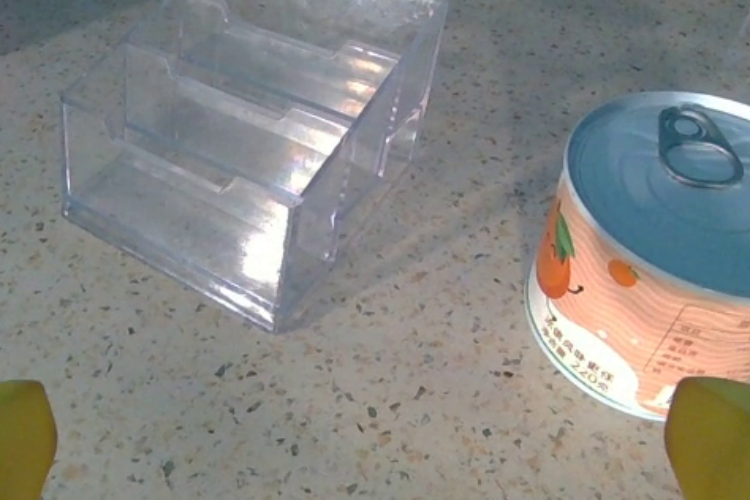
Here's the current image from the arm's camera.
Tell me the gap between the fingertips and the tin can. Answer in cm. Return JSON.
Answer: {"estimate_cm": 9.7}
